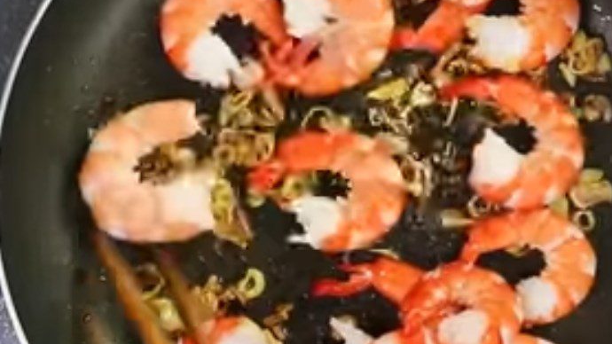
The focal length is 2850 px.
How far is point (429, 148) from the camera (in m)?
1.066
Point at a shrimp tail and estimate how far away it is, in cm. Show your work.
Pixel: (344, 285)
Edge pixels: (310, 293), (371, 274)
Span in pixels = √((371 - 310)² + (293 - 274)²) = 64 px
Real span ≈ 2.4 cm
Distance = focal length × real span / span in pixels = 2850 × 2.4 / 64 = 106.9 cm
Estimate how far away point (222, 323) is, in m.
1.059
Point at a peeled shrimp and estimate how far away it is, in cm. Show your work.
Pixel: (441, 303)
Edge pixels: (318, 280), (519, 328)
Span in pixels = √((519 - 318)² + (328 - 280)²) = 207 px
Real span ≈ 7.6 cm
Distance = focal length × real span / span in pixels = 2850 × 7.6 / 207 = 104.6 cm
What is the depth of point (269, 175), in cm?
106.5
